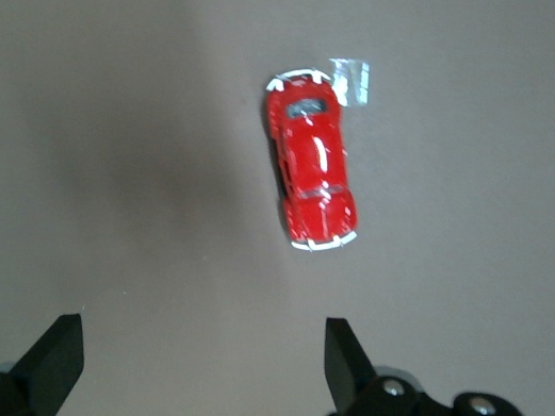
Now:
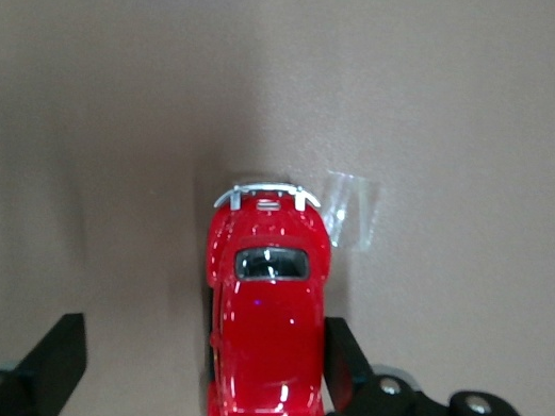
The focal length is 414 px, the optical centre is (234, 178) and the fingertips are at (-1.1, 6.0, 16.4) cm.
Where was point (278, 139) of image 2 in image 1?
[296, 42]
